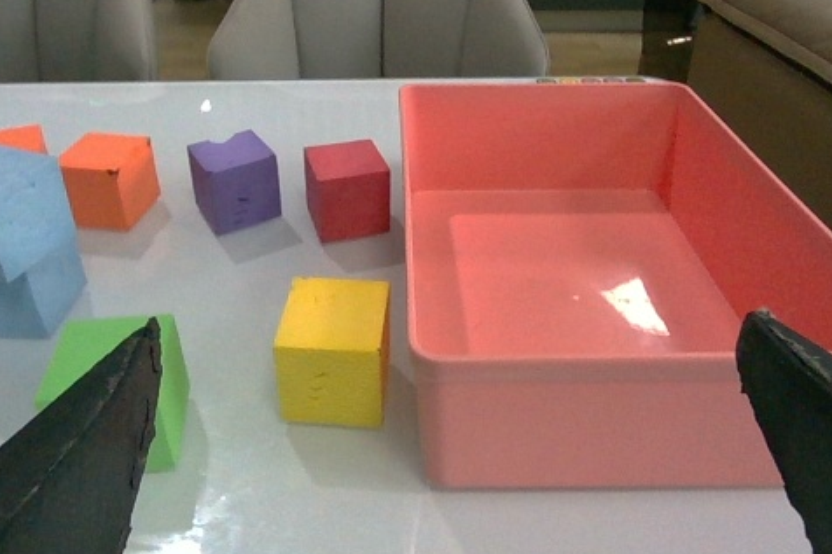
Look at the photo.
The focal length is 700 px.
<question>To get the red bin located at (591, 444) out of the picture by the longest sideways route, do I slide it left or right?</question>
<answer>left</answer>
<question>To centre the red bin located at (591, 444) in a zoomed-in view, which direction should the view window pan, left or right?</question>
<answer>right</answer>
